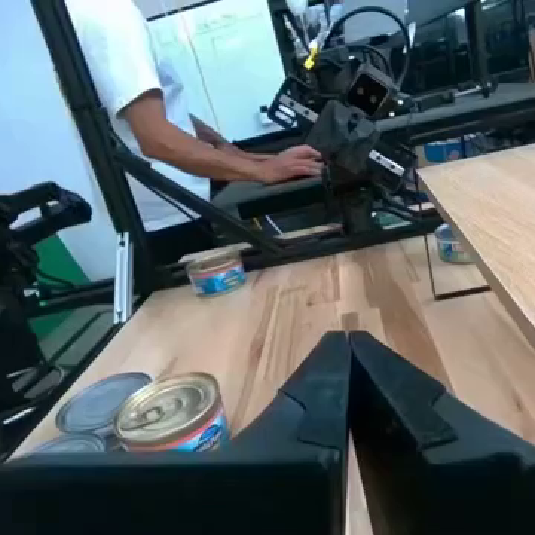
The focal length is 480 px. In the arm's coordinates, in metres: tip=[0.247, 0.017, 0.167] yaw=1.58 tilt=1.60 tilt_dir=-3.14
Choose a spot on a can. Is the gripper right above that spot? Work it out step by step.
Can: at (170, 421)
Where the gripper would land: (388, 521)
Offset right in the image ≈ -0.149 m
Offset up in the image ≈ 0.207 m
Image right, in the arm's axes = (cos(yaw), sin(yaw)) = (cos(1.58), sin(1.58)) = (-0.009, 1.000)
Image up, in the arm's axes = (-sin(yaw), cos(yaw)) = (-1.000, -0.009)
Move = offset right × image right + offset up × image up = -0.149 × (-0.009, 1.000) + 0.207 × (-1.000, -0.009) = (-0.206, -0.151) m
Goal = tip + move = (0.247, 0.017) + (-0.206, -0.151) = (0.041, -0.134) m
Distance to move = √((-0.206)² + (-0.151)²) = 0.255 m
Lined up (within 0.02 m)? 0.255 ≥ 0.02, so no
